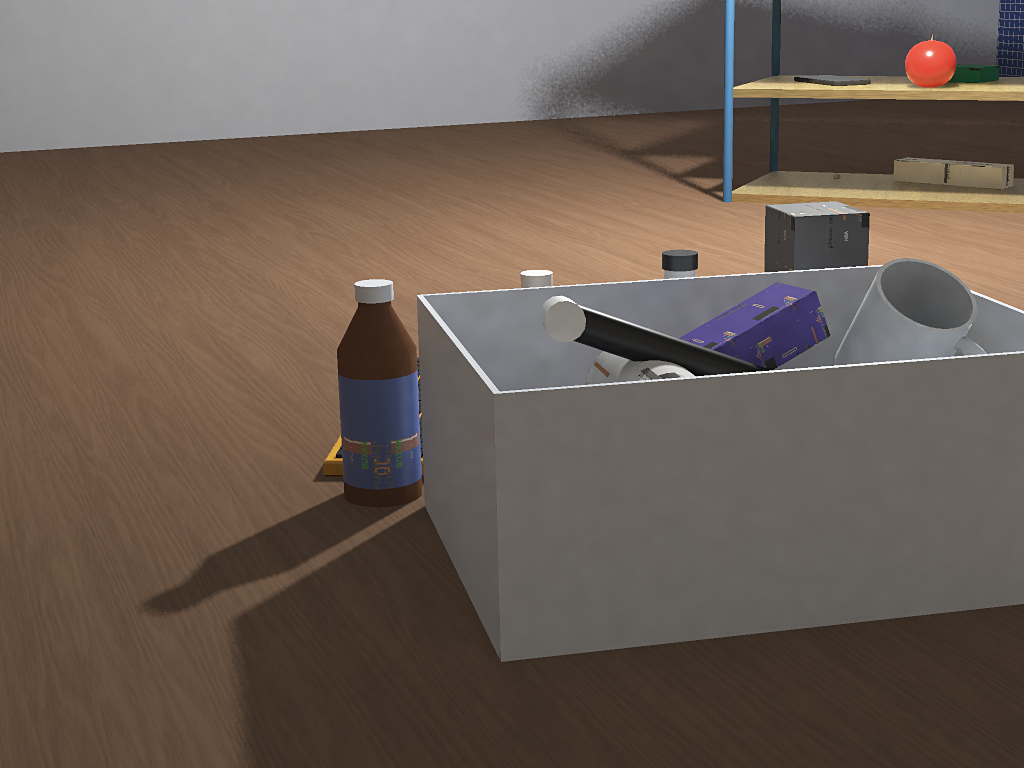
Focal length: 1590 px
What's the camera's distance to the spot at pixel (473, 62) (feet)? 13.8 ft.
In terms of depth, which comes first from the camera: the spot at pixel (552, 509) or the bottle seen at (379, 403)? The spot at pixel (552, 509).
Which is closer: the spot at pixel (278, 232), the mug seen at (920, 303)? The mug seen at (920, 303).
The spot at pixel (624, 545) — depth (feet)? 3.2 ft.
The spot at pixel (160, 87) — depth (feet)? 12.9 ft.
Is the spot at pixel (383, 43) in front of the spot at pixel (737, 213), as seen from the camera? Write 1 for yes and 0 for no. 0
